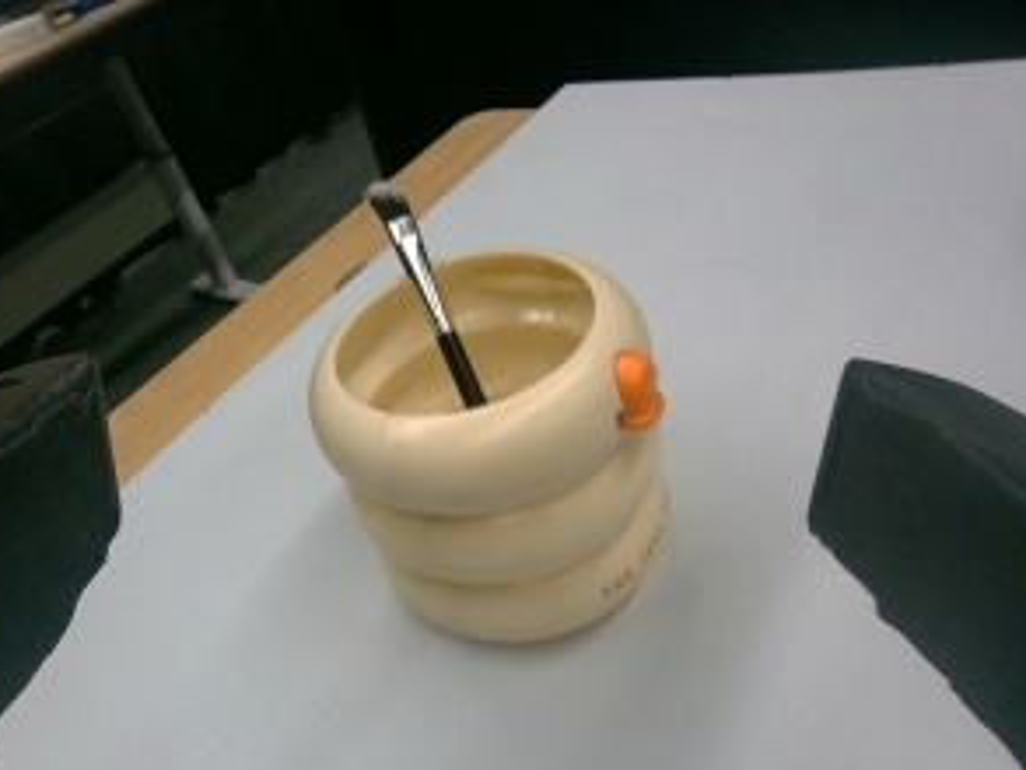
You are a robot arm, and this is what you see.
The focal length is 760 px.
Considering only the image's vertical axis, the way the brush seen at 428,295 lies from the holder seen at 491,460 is up.
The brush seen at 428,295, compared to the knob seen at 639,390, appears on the left side in the image.
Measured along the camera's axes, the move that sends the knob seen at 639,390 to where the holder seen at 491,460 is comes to 39 millimetres to the left, 18 millimetres down and 4 millimetres back.
